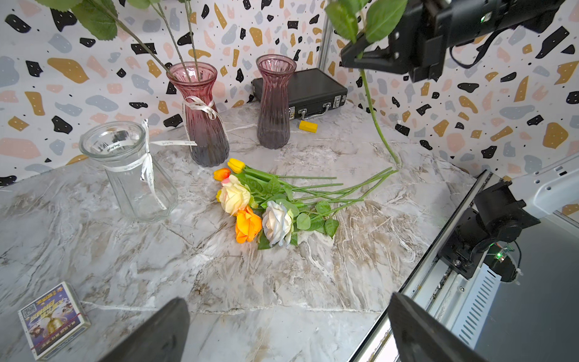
The spot at pixel (197, 305) is it farther from camera than the spot at pixel (120, 96)? Yes or no?
no
How far back from the lens is the spot at pixel (320, 274)?
It's about 42 centimeters away.
I want to know how far the spot at pixel (64, 332) is from the camera.
31 centimeters.
I need to know which is nearer the camera, the spot at pixel (325, 140) or the spot at pixel (436, 18).
The spot at pixel (436, 18) is nearer the lens.
Range to the spot at pixel (112, 300)?
The depth is 35 centimeters.
